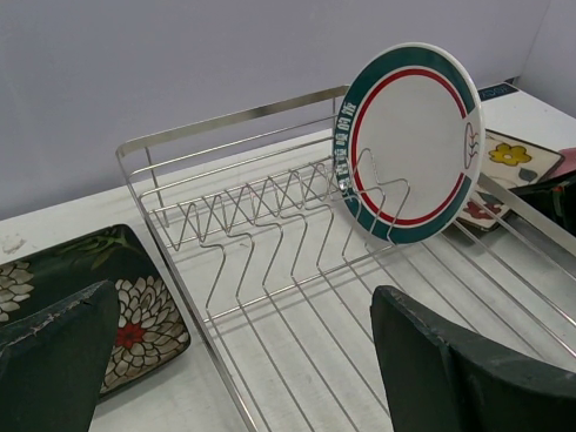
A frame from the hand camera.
[INFO] pixel (75, 188) depth estimate: 23 inches
[INFO] camera range to the dish rack at (234, 119): 21 inches
[INFO] distance the white teal-rimmed plate at (409, 146) to pixel (517, 209): 5 inches
